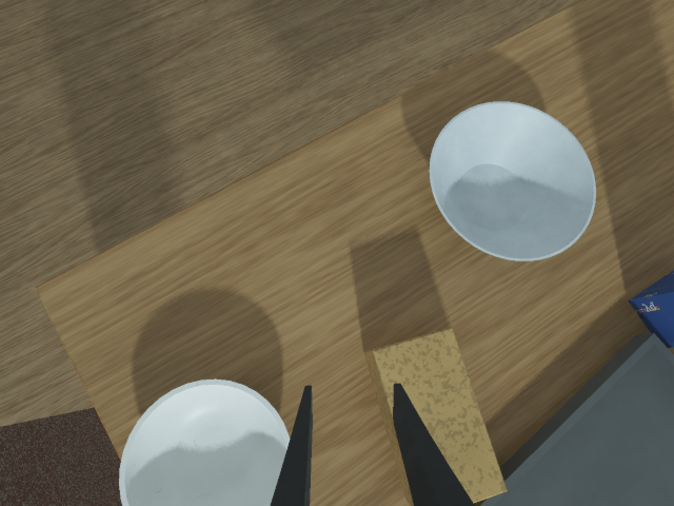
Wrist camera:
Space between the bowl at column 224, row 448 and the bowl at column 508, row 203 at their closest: 15.5 cm
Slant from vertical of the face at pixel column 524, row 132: 40°
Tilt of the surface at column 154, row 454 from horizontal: 48°
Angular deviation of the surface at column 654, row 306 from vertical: 0°
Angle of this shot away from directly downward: 15°
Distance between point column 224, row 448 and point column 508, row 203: 25.8 cm
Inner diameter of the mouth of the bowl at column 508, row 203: 11.2 cm
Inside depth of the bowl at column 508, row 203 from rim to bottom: 3.4 cm
